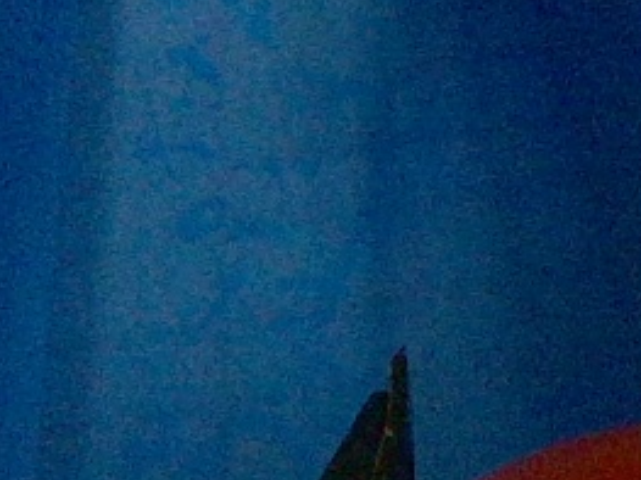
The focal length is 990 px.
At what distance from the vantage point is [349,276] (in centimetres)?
32.8

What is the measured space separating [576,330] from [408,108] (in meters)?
0.11

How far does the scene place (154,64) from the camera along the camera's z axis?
390 mm

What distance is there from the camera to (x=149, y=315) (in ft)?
1.09

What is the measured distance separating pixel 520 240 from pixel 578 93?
0.217 feet

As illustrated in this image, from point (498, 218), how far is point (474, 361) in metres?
0.05

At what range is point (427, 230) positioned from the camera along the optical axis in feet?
1.09

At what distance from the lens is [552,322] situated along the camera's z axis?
0.31m

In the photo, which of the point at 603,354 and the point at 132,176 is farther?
the point at 132,176

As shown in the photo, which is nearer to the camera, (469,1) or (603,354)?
(603,354)

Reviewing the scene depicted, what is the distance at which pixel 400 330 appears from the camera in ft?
1.03

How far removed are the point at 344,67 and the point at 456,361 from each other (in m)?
0.13

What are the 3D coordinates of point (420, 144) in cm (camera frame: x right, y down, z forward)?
(3.6, -3.4, 35.1)

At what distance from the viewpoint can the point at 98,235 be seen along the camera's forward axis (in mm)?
351

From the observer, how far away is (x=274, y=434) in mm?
303

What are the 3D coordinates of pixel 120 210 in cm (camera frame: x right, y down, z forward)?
(-6.8, -1.0, 35.5)

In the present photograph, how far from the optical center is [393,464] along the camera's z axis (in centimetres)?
8.6

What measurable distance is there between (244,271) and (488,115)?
104 mm

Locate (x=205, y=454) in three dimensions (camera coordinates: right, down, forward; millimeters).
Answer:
(-33, 64, 304)

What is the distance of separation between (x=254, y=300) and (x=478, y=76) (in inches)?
4.68
